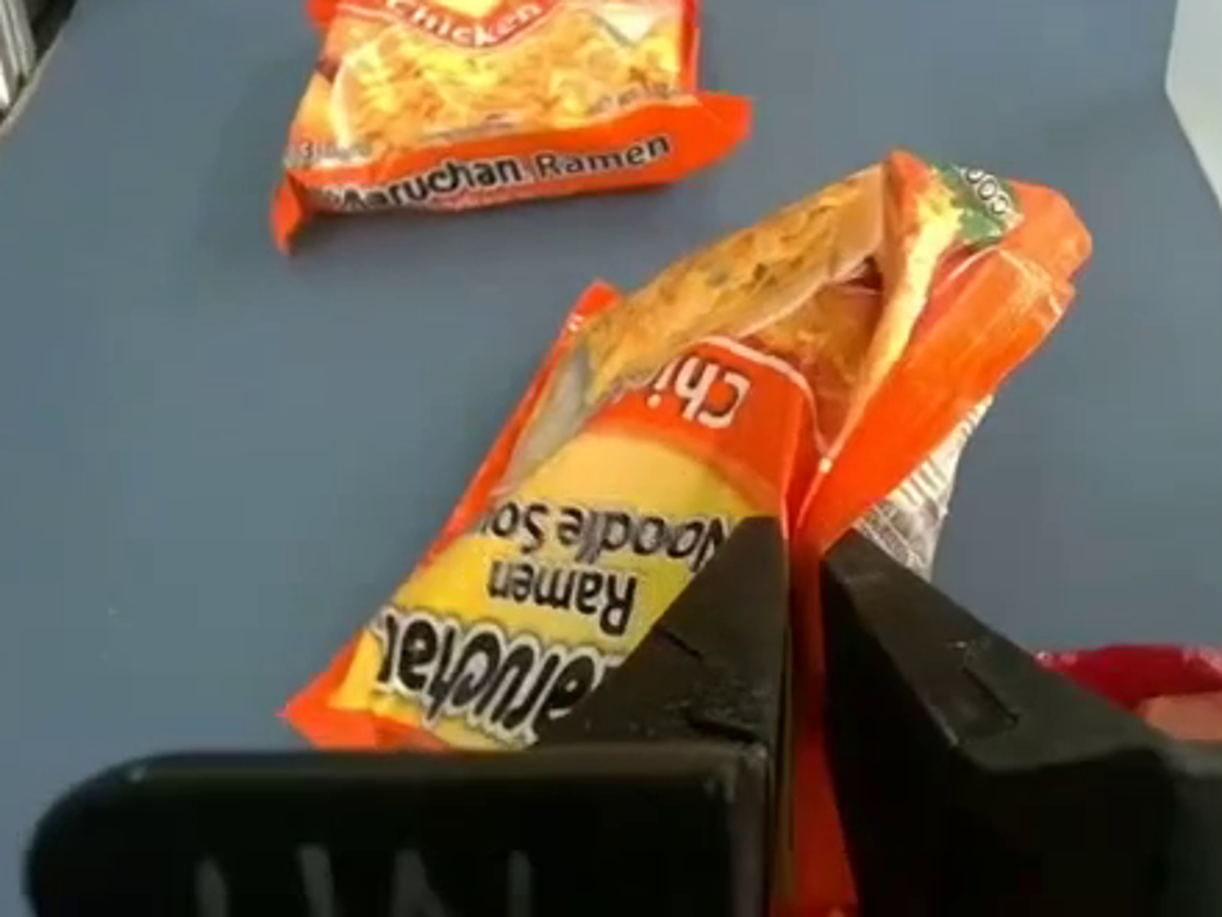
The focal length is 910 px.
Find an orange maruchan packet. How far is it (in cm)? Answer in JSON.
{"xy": [504, 81], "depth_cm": 24.1}
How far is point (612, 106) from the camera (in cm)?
23.6
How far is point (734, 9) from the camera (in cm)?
30.5
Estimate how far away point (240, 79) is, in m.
0.314
